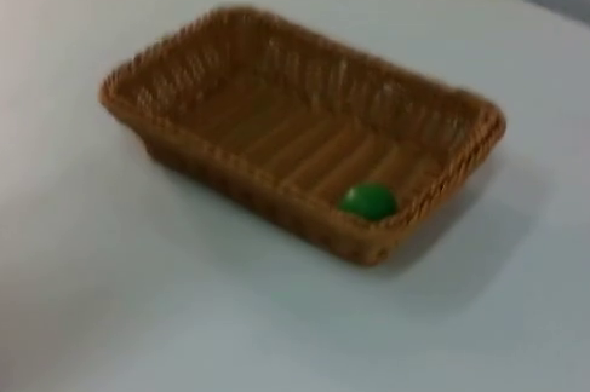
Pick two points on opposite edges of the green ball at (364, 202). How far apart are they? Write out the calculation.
True size ≈ 3.9 cm
Opposite edges: (339, 202), (395, 202)
Size in pixels = 395 - 339 = 56 px
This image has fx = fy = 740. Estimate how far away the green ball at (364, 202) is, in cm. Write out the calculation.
Distance from the camera = focal length × true size / size in pixels = 740 × 3.9 / 56 = 51.5 cm
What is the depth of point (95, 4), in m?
0.832
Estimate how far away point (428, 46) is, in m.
0.753
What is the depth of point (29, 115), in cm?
68.9
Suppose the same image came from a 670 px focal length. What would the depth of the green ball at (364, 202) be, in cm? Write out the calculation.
Distance from the camera = focal length × true size / size in pixels = 670 × 3.9 / 56 = 46.7 cm
